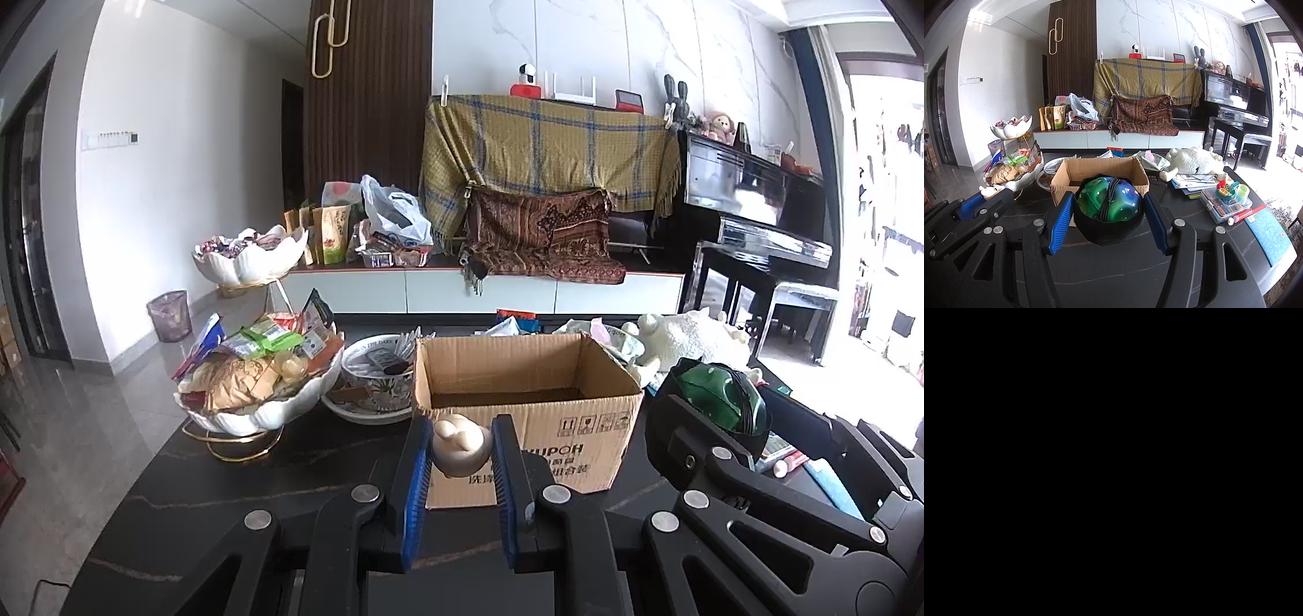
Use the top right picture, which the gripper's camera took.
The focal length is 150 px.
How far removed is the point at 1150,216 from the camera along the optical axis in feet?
0.317

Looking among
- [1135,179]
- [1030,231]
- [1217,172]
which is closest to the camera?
[1030,231]

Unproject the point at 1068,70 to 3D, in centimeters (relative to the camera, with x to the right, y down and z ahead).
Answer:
(-56.1, -105.6, 156.7)

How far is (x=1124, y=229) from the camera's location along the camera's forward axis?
0.096 meters

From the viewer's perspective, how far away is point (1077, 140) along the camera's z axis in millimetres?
1518

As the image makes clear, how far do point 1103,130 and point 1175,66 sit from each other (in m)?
1.124

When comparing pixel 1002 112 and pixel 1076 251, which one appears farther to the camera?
pixel 1002 112

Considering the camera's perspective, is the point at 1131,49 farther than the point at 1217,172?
Yes

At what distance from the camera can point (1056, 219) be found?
79 mm

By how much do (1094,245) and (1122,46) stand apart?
1914 millimetres

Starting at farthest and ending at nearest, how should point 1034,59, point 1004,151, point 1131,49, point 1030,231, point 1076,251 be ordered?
1. point 1034,59
2. point 1004,151
3. point 1131,49
4. point 1076,251
5. point 1030,231

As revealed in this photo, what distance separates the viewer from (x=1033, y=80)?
2.876 meters

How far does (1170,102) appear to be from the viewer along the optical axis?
1491 mm

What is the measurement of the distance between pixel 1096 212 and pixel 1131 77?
1615mm

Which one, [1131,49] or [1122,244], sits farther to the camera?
[1131,49]

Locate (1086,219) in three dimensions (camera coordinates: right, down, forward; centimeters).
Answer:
(-1.9, 4.7, 9.7)

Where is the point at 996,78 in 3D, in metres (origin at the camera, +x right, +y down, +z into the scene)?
(-2.032, -1.341, 1.679)

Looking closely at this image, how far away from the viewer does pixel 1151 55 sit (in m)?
1.443

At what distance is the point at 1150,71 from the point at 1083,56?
834 mm

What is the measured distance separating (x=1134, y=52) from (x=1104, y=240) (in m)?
1.749

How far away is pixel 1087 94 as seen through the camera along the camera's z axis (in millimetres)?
1674

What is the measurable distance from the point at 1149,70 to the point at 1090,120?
0.874 meters

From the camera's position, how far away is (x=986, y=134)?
168.5cm
